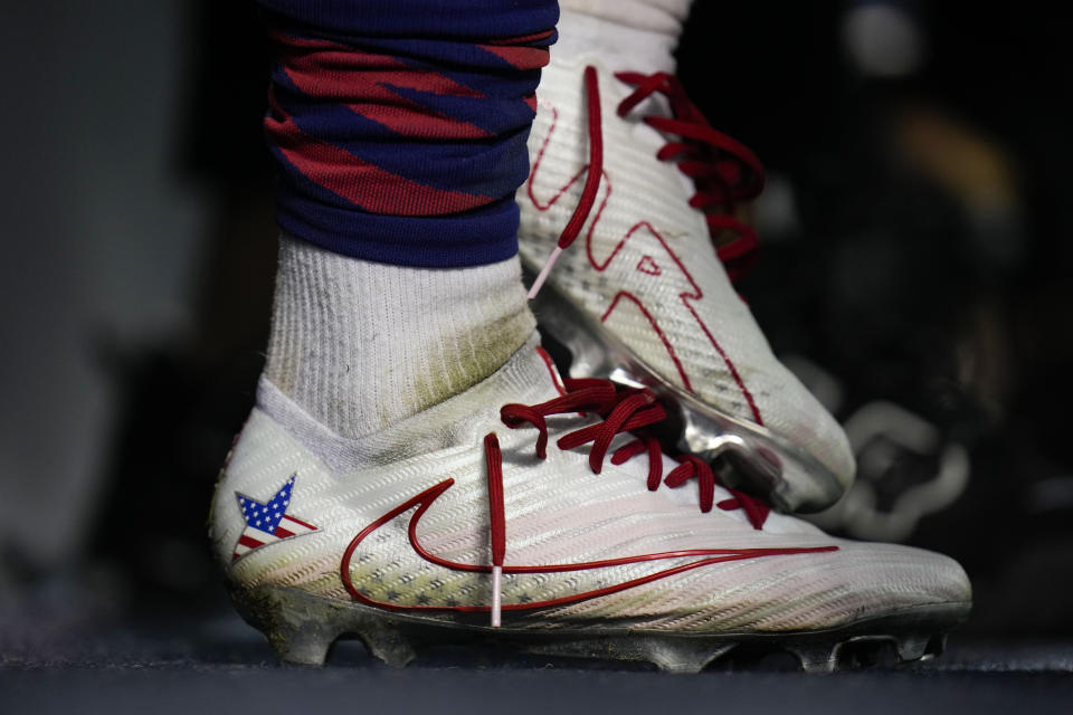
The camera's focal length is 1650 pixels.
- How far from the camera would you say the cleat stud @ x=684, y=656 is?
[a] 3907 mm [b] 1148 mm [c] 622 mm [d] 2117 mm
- c
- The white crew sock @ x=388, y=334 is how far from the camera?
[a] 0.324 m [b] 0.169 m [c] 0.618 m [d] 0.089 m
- c
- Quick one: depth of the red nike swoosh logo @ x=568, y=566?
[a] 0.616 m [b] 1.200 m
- a
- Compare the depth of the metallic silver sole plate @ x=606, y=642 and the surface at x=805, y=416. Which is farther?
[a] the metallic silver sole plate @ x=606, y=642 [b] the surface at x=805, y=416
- b
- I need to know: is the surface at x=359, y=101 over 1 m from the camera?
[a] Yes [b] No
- b
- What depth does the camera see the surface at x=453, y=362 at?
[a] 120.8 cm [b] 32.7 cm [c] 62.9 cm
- c
